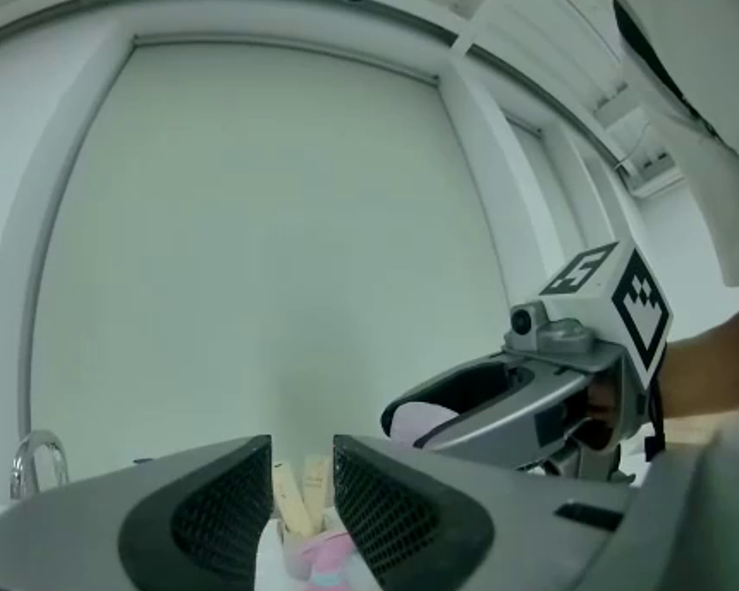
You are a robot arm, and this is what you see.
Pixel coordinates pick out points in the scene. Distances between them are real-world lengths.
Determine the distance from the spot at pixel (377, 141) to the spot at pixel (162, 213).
89.3 centimeters

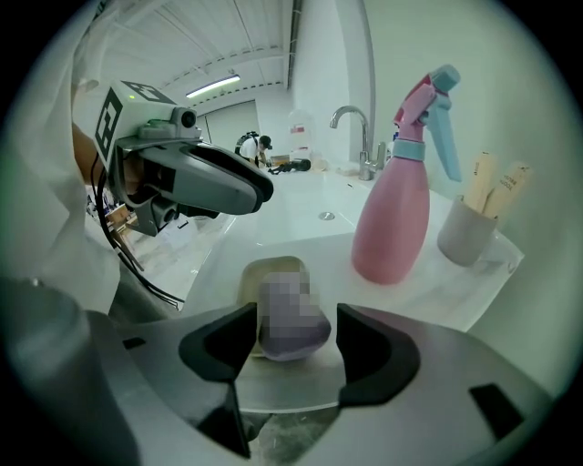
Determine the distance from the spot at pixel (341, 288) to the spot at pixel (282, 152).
479.3 centimeters

